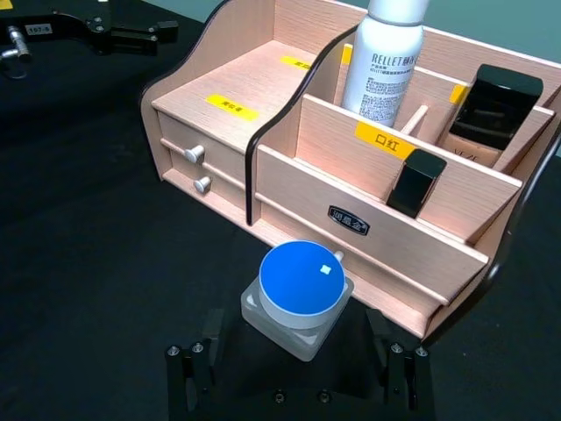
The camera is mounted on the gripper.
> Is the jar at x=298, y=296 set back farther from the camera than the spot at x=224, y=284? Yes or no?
No
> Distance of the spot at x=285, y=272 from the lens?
21.5 cm
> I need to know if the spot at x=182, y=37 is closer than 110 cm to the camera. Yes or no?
Yes
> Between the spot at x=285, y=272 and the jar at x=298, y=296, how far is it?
1.8 cm
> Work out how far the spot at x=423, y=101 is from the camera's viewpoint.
27.0 cm
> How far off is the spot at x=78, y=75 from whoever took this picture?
46.5 cm
